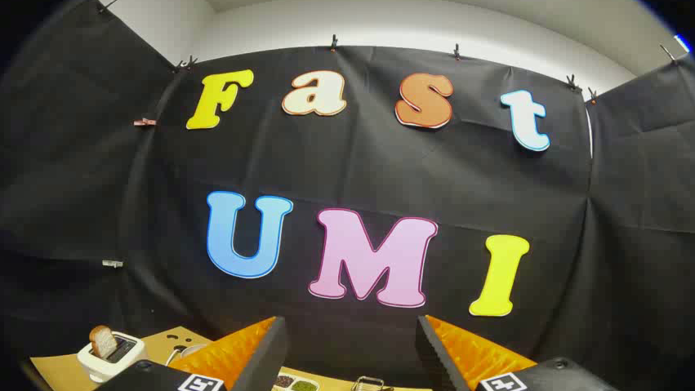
line length the point at (189, 286) to the white divided dish near (292, 390) (mm) ... 570
the white divided dish near (292, 390) z-depth (mm) ... 512
far object the point at (244, 313) vs the point at (318, 24) ... point at (318, 24)
depth reading for the point at (402, 68) (mm) ... 830
the point at (146, 120) rearward offset from the point at (189, 286) (mm) ... 152
the point at (499, 338) vs the point at (464, 58) closest ... point at (499, 338)
distance between the point at (146, 120) and the point at (318, 24) (mm) ... 956
